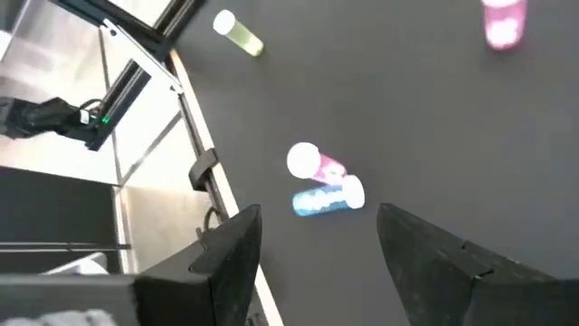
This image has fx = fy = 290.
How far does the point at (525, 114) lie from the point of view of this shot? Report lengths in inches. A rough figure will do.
About 8 in.
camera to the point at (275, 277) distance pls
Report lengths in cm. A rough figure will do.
Maybe 30 cm.
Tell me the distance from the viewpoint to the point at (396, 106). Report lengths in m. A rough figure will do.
Maybe 0.26 m.
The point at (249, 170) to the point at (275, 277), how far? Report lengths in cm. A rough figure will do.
Estimated: 12 cm.
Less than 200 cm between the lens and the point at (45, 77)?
No
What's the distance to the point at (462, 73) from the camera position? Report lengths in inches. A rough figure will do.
Depth: 9 in.
